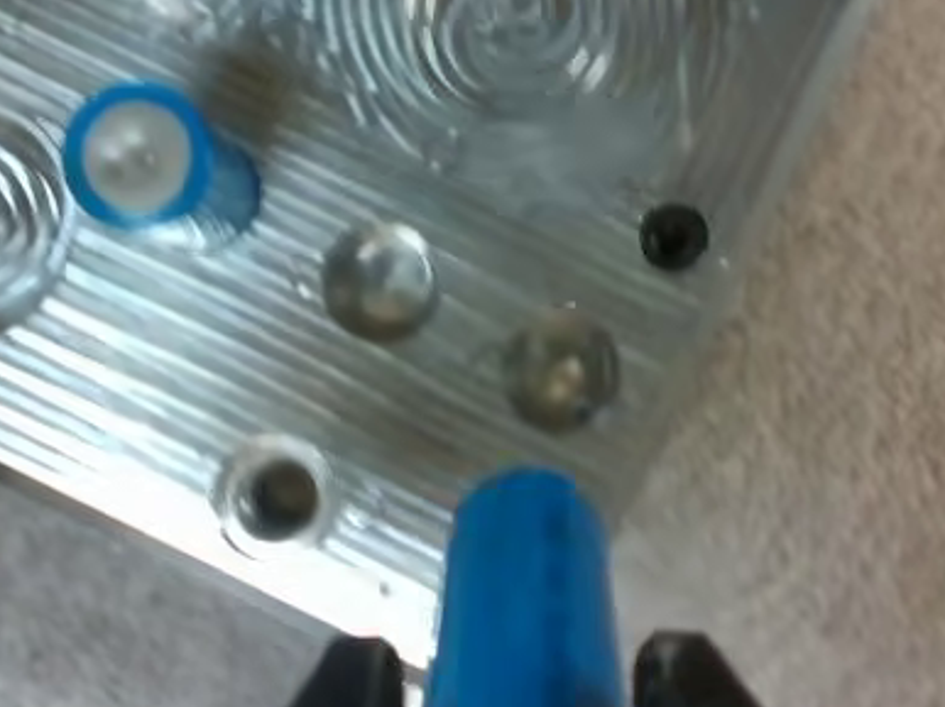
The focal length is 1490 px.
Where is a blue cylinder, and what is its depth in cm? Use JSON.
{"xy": [150, 165], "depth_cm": 18.2}
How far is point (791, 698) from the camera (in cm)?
28.6
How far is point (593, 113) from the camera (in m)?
0.228
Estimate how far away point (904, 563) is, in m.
0.286
